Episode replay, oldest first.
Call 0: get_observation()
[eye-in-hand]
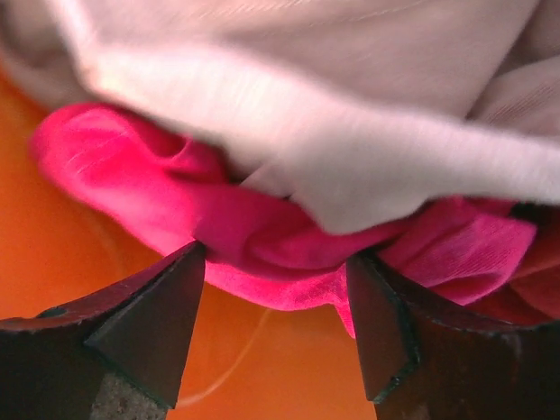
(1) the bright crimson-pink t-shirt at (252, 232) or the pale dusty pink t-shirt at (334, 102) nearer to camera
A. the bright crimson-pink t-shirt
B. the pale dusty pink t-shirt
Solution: B.
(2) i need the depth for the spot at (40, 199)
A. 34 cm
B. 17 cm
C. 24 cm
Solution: B.
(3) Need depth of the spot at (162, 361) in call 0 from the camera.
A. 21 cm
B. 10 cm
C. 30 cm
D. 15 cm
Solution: B.
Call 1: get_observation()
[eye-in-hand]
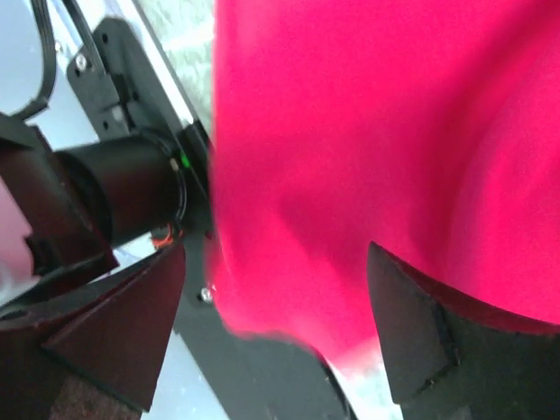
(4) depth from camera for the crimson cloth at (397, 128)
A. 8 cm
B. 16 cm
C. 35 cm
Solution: B.
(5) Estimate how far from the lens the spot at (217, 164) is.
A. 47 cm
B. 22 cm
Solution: B.
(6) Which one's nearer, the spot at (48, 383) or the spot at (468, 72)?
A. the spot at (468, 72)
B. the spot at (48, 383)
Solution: B.
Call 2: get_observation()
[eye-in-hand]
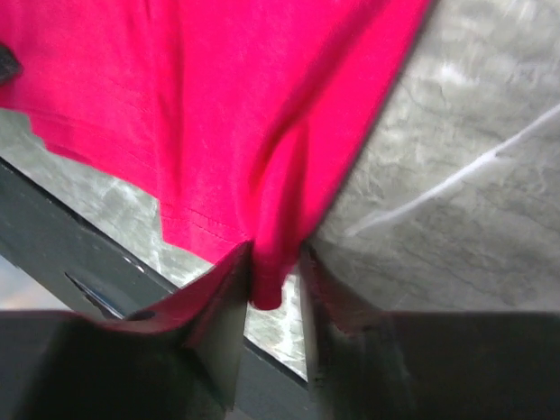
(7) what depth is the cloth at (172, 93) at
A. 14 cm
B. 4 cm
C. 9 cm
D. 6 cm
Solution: A.
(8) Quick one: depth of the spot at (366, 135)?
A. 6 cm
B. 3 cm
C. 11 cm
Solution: C.
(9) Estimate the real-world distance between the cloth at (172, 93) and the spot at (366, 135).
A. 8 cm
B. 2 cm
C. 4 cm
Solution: A.
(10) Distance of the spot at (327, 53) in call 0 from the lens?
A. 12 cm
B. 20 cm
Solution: A.
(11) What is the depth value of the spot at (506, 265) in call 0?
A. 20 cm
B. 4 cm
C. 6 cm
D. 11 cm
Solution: D.
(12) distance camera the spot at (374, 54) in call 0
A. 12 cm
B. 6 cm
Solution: A.
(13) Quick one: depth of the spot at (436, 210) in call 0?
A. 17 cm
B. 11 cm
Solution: B.
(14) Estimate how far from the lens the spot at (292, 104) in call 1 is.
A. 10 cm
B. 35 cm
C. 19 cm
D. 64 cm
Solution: C.
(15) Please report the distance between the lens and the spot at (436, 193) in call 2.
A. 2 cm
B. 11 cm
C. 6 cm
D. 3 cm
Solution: B.
